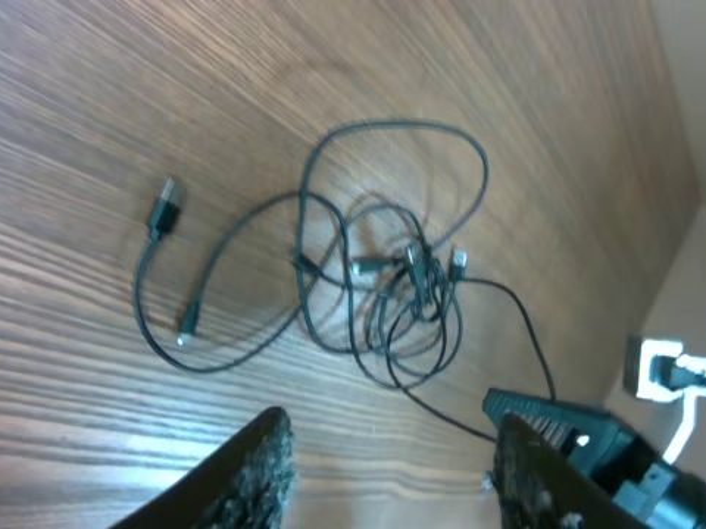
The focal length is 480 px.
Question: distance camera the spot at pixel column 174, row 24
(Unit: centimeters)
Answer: 25.6 centimeters.

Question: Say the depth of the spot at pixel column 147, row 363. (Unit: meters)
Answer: 0.307 meters.

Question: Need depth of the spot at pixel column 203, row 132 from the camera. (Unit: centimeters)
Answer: 28.2 centimeters.

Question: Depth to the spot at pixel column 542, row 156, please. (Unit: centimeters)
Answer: 49.2 centimeters.

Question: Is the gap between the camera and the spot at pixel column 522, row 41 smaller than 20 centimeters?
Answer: No.

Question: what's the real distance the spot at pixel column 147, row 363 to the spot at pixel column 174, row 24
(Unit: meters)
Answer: 0.196 meters.

